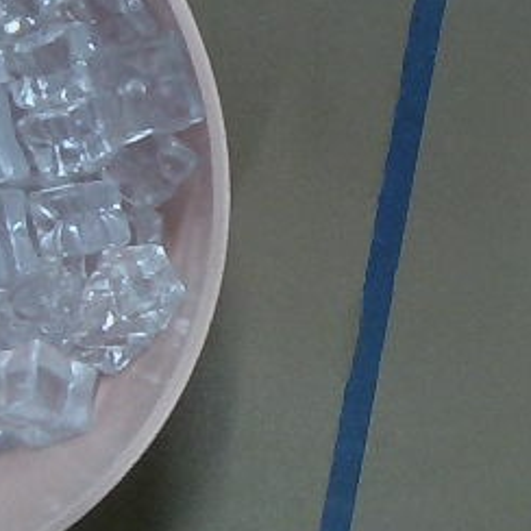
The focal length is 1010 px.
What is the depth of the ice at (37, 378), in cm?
29.1
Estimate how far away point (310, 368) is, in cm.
33.1
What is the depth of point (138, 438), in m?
0.233
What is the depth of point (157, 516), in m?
0.336
